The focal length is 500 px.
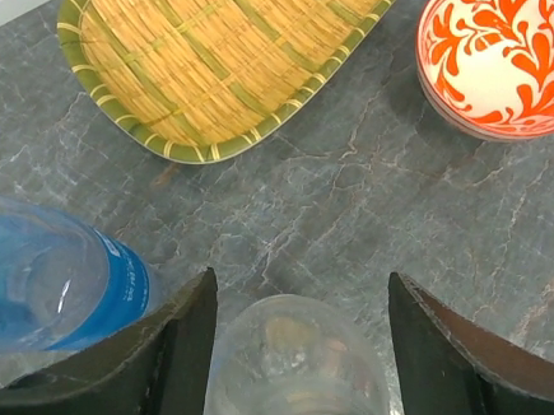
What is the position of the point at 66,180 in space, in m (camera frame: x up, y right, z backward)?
(0.018, -0.139, -0.340)

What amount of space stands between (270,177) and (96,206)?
0.381ft

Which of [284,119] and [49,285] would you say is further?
[284,119]

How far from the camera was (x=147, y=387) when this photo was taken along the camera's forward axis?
0.085 metres

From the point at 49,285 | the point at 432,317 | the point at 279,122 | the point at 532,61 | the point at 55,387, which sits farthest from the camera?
the point at 532,61

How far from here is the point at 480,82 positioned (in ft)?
1.107

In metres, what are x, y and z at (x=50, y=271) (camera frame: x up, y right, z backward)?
(-0.023, -0.080, -0.180)

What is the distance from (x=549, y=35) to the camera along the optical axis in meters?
0.318

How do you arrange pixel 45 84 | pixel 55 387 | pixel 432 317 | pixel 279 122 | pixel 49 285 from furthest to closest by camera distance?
pixel 45 84
pixel 279 122
pixel 49 285
pixel 432 317
pixel 55 387

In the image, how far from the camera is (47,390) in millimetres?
71

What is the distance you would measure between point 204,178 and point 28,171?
117 millimetres

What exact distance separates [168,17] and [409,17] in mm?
175

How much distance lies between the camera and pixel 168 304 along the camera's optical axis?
0.392 feet

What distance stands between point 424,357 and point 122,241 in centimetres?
26.2

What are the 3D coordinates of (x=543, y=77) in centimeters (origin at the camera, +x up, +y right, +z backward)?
(8.8, 17.9, -32.4)

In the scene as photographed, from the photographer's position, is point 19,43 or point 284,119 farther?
point 19,43

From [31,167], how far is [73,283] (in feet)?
0.598

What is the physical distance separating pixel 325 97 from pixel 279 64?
3.9 centimetres

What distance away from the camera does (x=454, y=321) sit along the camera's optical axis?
0.101m

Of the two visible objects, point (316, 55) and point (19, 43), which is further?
point (19, 43)

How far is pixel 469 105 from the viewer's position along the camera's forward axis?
0.333m

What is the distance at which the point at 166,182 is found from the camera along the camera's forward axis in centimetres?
33.8

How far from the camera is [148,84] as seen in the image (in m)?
0.343
